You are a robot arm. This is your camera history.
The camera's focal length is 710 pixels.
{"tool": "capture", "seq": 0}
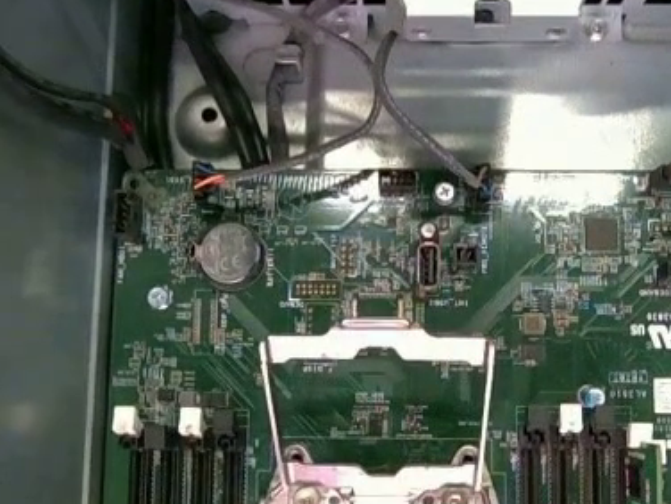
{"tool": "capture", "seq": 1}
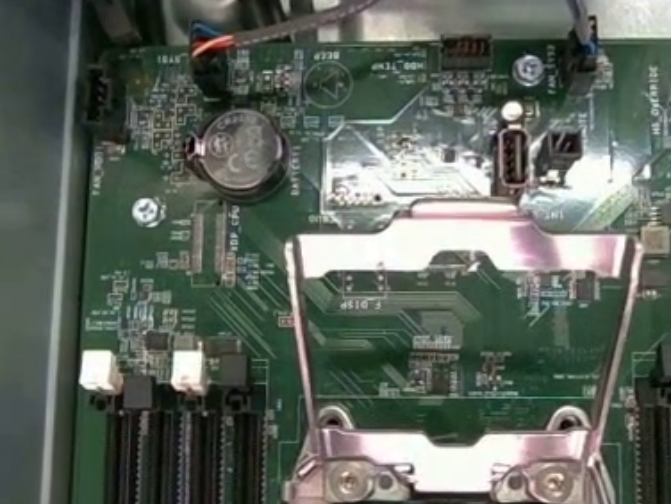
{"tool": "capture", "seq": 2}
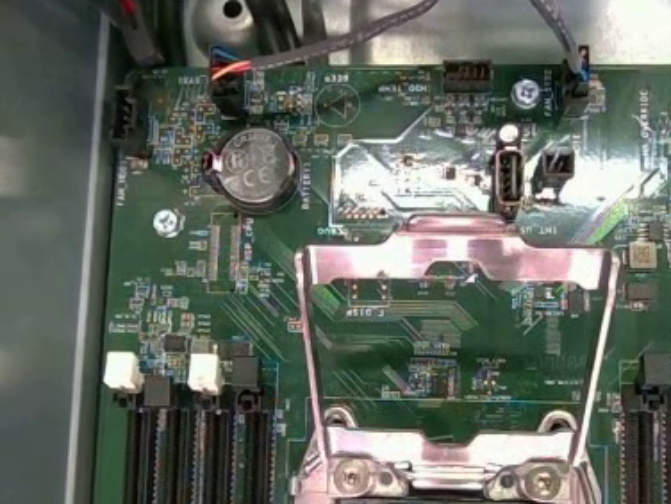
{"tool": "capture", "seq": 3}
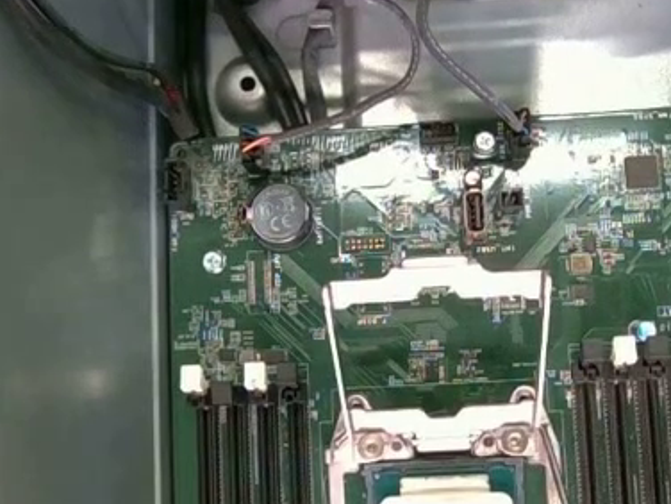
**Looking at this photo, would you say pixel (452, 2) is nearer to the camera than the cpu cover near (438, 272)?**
No.

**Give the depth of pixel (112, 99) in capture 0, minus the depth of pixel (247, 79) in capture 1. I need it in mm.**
35

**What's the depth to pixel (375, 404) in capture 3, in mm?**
231

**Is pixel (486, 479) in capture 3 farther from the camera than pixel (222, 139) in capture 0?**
No.

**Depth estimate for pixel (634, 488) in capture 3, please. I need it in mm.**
211

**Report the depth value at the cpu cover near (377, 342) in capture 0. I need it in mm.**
182

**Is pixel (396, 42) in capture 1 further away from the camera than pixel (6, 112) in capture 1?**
Yes.

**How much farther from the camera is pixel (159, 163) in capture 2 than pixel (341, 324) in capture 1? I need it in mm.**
28

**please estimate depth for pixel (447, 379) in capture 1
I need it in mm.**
164

